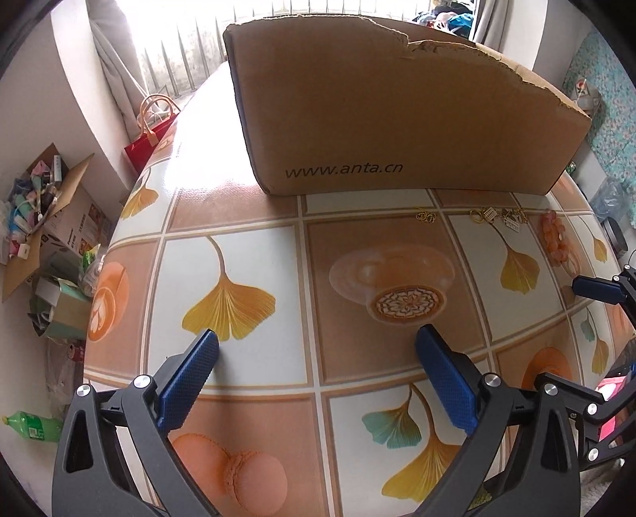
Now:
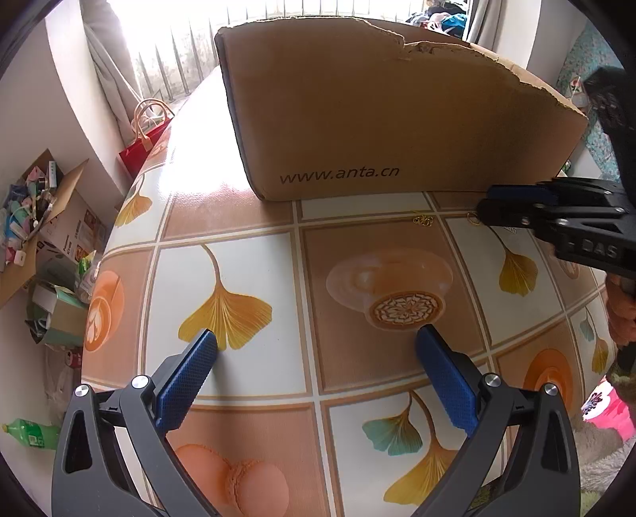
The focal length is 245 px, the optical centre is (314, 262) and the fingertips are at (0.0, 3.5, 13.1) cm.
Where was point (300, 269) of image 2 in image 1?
[303, 261]
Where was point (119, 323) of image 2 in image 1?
[123, 314]
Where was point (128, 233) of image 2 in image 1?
[134, 225]
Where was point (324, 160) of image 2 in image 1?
[329, 156]
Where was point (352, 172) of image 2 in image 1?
[356, 167]
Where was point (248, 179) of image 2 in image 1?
[254, 173]
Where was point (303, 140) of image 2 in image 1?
[308, 135]
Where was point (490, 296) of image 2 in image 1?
[491, 293]
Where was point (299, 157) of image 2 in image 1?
[303, 152]
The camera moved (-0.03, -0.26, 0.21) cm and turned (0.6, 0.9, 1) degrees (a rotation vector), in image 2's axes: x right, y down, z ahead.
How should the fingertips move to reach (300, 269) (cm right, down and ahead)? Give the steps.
In image 1: (303, 261)
Lens distortion: small
Without the rotation = (303, 261) rotated by (-0.6, -0.9, -1) degrees = (299, 264)
Disparity in y = 264 − 269 = -5 px, too small to triangulate
Estimated depth ≈ 13.3 cm
Right of the camera = (x − centre x) × depth ÷ focal length = (300 − 314) × 13.3 ÷ 245 = -0.8 cm
Down from the camera = (y − centre y) × depth ÷ focal length = (269 − 262) × 13.3 ÷ 245 = 0.4 cm
From the fingertips = (right, down, depth) − fingertips = (-0.8, 0.4, 13.3) − (0.0, 3.5, 13.1) = (-0.8, -3.1, 0.2) cm
Would the fingertips close on that exact spot? no
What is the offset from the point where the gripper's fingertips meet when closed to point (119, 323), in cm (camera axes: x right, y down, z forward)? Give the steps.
In image 1: (123, 314)
Lens distortion: too large to triangulate
Estimated depth ≈ 11.2 cm
Right of the camera ≈ -12.1 cm
Down from the camera ≈ 3.8 cm
From the fingertips = (right, down, depth) − fingertips = (-12.1, 3.8, 11.2) − (0.0, 3.5, 13.1) = (-12.1, 0.3, -1.9) cm
Would the fingertips close on that exact spot? no
